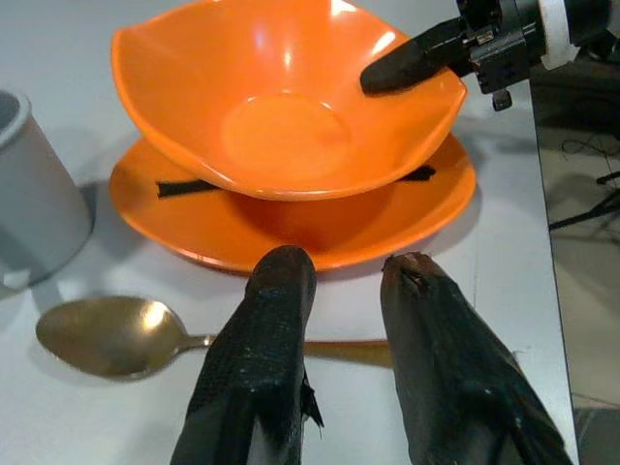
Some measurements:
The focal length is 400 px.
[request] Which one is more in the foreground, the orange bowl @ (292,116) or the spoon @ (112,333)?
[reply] Looks like the spoon.
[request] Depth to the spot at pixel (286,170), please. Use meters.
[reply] Maybe 0.253 m.
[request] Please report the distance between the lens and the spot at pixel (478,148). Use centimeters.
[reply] About 27.5 cm.
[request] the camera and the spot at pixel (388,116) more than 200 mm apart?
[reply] Yes
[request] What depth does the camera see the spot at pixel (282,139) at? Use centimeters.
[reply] I'd say 27.0 cm.
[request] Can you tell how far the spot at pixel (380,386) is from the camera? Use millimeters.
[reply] The depth is 173 mm.
